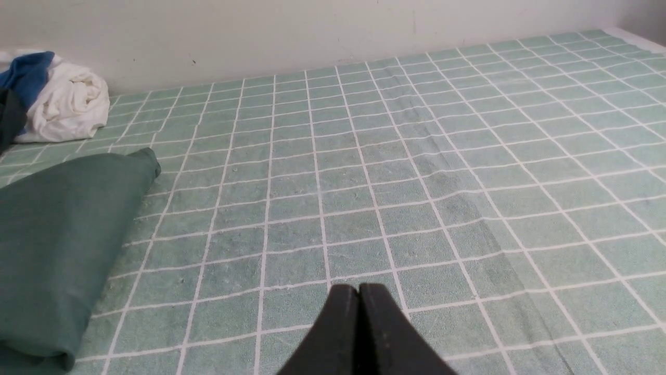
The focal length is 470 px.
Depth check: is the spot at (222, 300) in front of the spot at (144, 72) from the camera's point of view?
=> yes
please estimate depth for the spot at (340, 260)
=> 361 millimeters
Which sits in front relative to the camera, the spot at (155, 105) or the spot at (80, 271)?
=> the spot at (80, 271)
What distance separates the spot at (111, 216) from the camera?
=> 389 millimeters
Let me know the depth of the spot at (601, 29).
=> 736 millimeters
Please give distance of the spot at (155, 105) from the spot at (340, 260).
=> 460 millimeters
